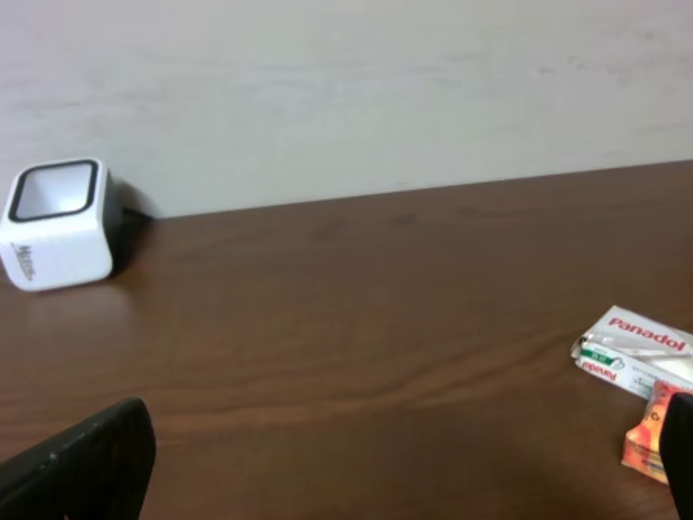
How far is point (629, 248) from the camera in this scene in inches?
17.51

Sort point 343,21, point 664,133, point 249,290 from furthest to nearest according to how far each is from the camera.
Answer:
point 664,133, point 343,21, point 249,290

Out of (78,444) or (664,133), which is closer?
(78,444)

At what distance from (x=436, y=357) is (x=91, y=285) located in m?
0.329

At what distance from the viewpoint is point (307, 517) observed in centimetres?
26.5

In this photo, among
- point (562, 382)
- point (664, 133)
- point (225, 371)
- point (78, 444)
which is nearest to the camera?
point (78, 444)

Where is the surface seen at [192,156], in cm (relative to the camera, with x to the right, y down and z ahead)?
(-16.5, -11.2, 56.6)

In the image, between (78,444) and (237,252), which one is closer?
(78,444)

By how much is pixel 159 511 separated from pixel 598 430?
0.820 ft

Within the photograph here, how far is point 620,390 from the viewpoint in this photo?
0.305 meters

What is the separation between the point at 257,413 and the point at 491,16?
0.442 metres

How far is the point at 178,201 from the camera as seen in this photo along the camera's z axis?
0.592 m

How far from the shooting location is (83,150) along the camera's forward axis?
556 millimetres

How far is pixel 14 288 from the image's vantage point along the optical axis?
0.497 m

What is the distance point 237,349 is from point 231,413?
0.210 feet

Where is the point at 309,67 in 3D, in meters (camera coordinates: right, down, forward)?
(-0.037, -0.198, 0.525)

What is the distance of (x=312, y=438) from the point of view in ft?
1.011

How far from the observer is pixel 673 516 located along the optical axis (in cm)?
23.2

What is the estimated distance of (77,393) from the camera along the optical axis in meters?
0.368

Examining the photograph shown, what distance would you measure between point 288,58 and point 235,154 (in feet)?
0.392

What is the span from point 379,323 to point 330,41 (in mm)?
297

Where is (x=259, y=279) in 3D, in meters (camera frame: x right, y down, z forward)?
(-0.077, 0.018, 0.469)
